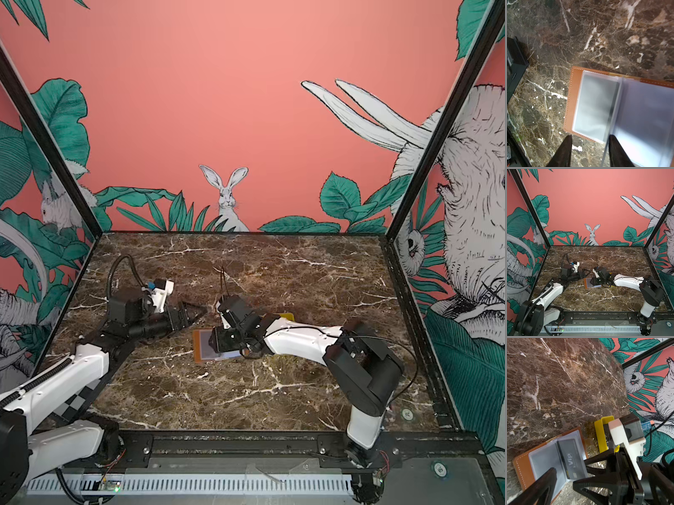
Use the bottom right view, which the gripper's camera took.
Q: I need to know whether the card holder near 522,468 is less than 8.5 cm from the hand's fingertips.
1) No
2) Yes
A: 1
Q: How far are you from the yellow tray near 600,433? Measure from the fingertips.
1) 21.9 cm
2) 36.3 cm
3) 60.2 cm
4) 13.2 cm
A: 1
